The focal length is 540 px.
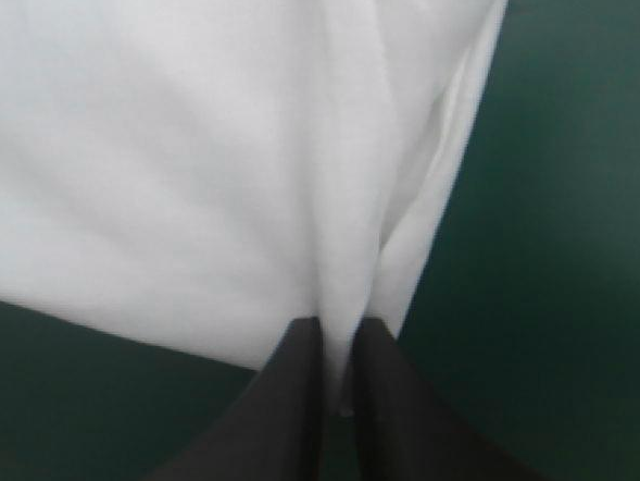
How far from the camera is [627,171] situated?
108 mm

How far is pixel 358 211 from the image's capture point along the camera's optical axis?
0.368 ft

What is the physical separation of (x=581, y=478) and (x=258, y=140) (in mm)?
106

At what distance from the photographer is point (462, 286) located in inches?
4.83

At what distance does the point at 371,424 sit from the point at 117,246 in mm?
80

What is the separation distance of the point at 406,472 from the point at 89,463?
12.4 centimetres

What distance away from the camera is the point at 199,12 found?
0.119 metres

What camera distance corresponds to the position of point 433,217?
11.6 centimetres

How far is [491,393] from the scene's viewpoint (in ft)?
0.414

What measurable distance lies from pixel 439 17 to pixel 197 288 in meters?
0.084

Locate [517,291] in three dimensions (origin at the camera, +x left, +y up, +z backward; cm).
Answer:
(-4.4, -1.1, -12.0)

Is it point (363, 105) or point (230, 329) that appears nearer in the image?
point (363, 105)

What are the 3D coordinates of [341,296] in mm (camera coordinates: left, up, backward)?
(-5, -12, -117)

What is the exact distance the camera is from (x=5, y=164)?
14.1 centimetres

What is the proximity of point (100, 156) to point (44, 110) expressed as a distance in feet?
0.061

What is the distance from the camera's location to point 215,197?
129 mm

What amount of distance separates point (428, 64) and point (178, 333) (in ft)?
0.296

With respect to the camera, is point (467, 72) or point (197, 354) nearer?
point (467, 72)

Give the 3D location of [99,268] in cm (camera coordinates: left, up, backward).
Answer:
(5.7, -0.7, -14.1)

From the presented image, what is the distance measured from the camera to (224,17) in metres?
0.118
